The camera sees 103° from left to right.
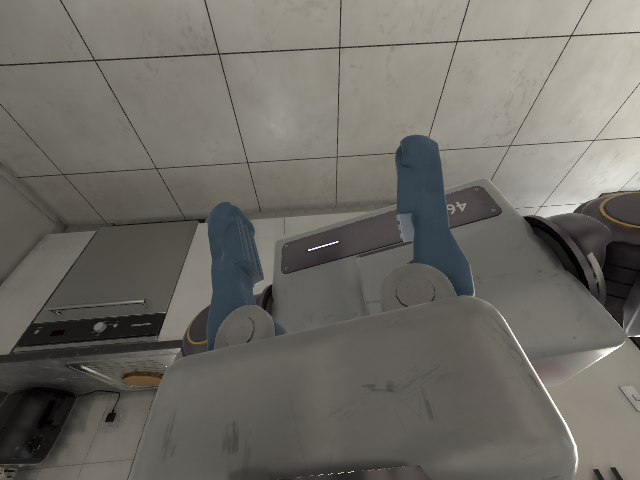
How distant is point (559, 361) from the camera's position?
20.7 cm

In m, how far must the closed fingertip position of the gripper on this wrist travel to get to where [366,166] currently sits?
1.480

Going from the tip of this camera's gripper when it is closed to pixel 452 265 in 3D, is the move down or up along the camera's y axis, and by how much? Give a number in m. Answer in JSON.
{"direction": "down", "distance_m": 0.031}

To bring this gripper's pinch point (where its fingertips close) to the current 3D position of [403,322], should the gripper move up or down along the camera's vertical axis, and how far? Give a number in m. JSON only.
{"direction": "down", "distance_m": 0.039}

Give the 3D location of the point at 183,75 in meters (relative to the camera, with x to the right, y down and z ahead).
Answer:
(-0.593, -0.715, 1.111)

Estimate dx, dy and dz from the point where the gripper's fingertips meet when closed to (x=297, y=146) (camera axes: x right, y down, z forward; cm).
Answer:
(-12.1, -48.4, 127.0)

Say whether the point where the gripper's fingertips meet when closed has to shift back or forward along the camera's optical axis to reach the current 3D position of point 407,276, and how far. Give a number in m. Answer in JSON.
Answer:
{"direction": "back", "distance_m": 0.053}

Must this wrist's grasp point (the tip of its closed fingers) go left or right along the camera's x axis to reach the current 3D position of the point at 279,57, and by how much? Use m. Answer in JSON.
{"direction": "left", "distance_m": 0.171}

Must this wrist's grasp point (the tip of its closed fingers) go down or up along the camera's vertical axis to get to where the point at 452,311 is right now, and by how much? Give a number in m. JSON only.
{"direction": "down", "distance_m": 0.036}

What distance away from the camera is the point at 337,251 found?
12.58 inches

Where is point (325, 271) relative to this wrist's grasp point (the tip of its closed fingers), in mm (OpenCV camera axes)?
(8, 62, 188)

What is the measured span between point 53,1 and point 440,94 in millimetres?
1585

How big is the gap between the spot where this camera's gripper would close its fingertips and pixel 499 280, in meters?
0.211

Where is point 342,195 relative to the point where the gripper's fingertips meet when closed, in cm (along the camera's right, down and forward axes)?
(14.8, -26.5, 154.1)

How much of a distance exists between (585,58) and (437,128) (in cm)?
66.8

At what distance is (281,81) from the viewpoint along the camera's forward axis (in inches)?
45.50

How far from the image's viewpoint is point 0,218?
1.322 metres

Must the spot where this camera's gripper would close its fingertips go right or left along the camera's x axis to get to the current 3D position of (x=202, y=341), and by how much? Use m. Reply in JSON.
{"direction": "left", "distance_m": 0.131}

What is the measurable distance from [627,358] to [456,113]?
1.747m

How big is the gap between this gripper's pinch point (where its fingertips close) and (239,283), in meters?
0.056
